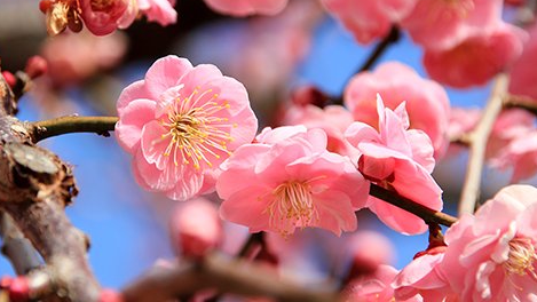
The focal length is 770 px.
The estimated width of the pink plum blossom located at (291, 184) is 0.026 meters.
Side to side, the width of the blossom center located at (197, 129) is about 0.014 meters.
From the lens, the plum blossom cluster located at (109, 0) is about 0.143 meters away.
